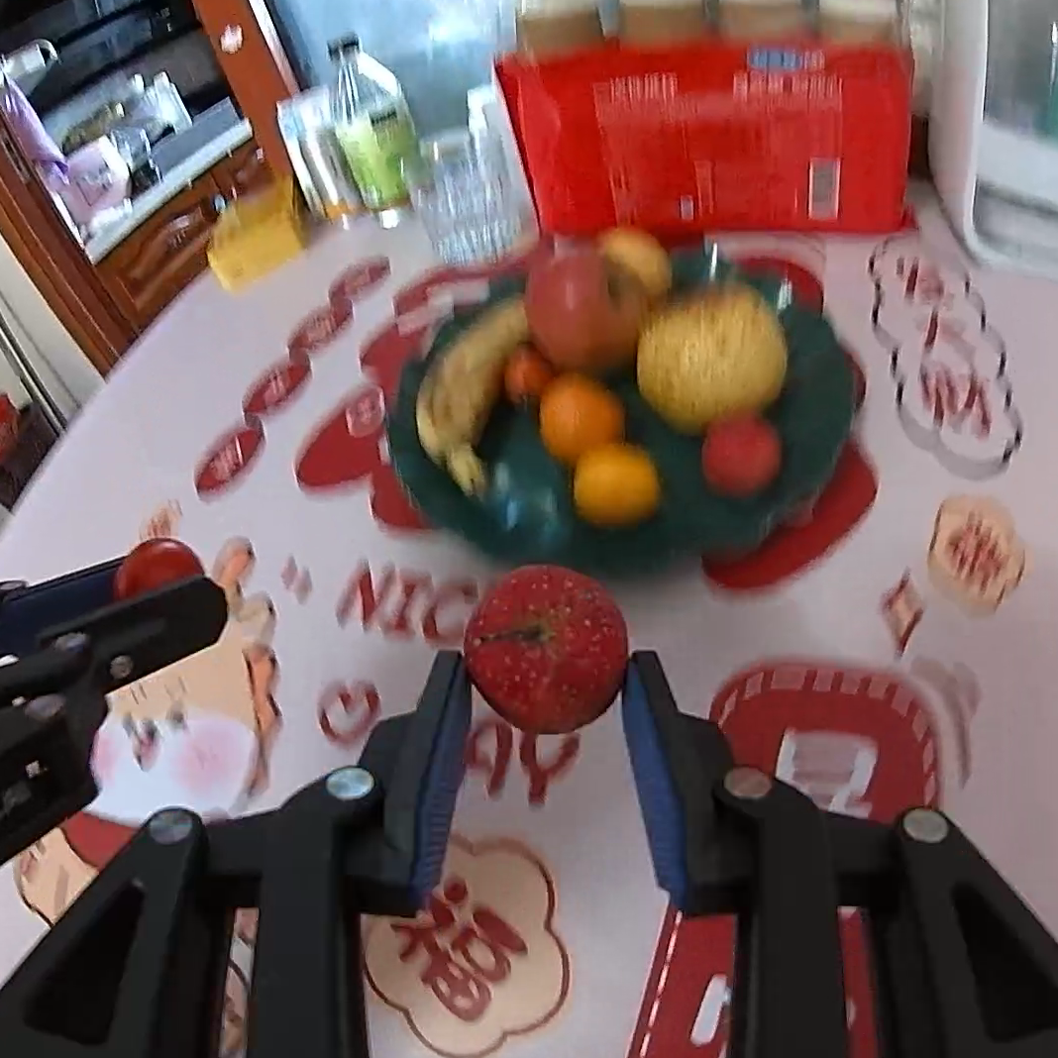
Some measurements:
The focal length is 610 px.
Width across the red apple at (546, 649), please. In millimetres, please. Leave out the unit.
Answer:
33
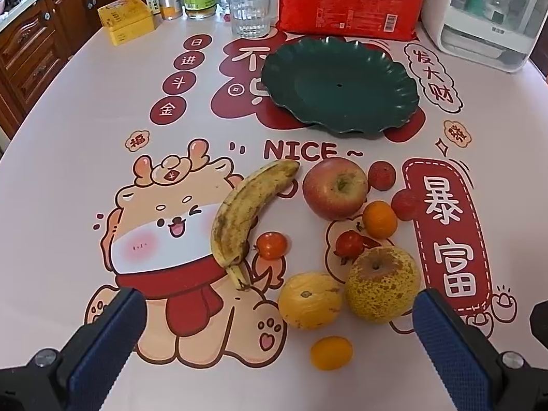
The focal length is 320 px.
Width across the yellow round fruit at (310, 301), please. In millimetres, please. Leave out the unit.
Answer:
53
